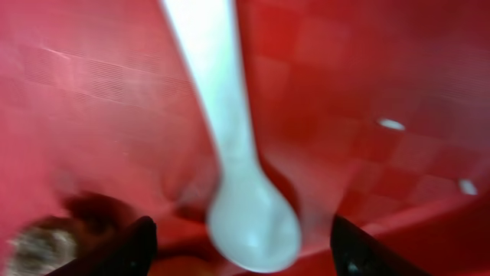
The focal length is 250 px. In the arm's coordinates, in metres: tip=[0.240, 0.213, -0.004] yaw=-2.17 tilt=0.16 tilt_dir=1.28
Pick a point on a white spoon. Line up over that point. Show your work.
White spoon: pixel (229, 115)
Going straight down, the gripper lands at: (242, 224)
Gap right in the picture ≈ -0.004 m
Gap up in the picture ≈ 0.045 m
Picture right, in the arm's axes = (cos(yaw), sin(yaw)) = (cos(-2.17), sin(-2.17)) = (-0.564, -0.826)
Picture up, in the arm's axes = (-sin(yaw), cos(yaw)) = (0.826, -0.564)
Move = gap right × picture right + gap up × picture up = -0.004 × (-0.564, -0.826) + 0.045 × (0.826, -0.564) = (0.039, -0.022) m
Goal = tip + move = (0.240, 0.213) + (0.039, -0.022) = (0.279, 0.191) m
Distance to move = √(0.039² + (-0.022)²) = 0.045 m
Lined up to begin with (within 0.02 m)? 0.045 ≥ 0.02, so no
